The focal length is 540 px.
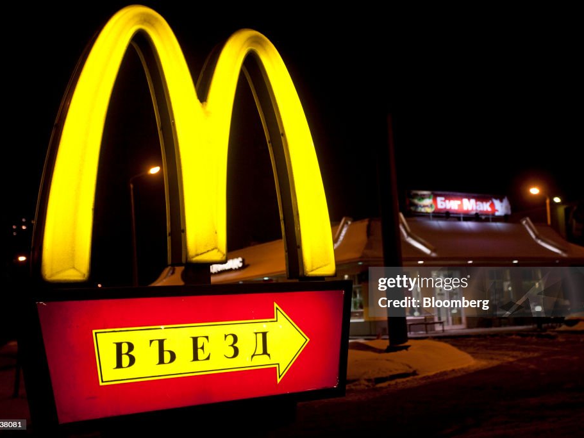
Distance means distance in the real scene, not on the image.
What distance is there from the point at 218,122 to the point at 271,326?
48.4 inches

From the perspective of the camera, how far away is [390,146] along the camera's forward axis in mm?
15836

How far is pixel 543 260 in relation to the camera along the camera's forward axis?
27.1 meters

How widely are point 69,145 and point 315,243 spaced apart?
4.80 ft

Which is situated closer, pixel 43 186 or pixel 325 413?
pixel 43 186

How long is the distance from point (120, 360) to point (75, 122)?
1206mm

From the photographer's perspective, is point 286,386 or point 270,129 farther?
point 270,129

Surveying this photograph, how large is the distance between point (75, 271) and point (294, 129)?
61.6 inches

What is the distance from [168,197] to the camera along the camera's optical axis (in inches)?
124

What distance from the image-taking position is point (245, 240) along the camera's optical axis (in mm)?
39746

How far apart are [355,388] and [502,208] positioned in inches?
842

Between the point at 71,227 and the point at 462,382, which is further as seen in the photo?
the point at 462,382

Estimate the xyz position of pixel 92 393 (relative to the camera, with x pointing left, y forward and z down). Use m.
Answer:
(0.92, 2.52, 0.80)

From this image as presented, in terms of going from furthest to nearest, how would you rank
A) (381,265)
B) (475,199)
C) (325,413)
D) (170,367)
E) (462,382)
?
(475,199) → (381,265) → (462,382) → (325,413) → (170,367)

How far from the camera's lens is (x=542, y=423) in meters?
7.69

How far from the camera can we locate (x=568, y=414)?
26.9ft

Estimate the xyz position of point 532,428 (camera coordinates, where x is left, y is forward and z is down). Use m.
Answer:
(-3.34, 7.46, 2.90)

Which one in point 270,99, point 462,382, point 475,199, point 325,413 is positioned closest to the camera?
point 270,99

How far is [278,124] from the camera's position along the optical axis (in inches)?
138

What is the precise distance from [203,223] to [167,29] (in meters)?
1.19

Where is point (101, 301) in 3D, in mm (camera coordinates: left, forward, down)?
(871, 2503, 378)

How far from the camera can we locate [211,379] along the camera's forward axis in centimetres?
274

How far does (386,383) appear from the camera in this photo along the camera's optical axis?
40.8ft
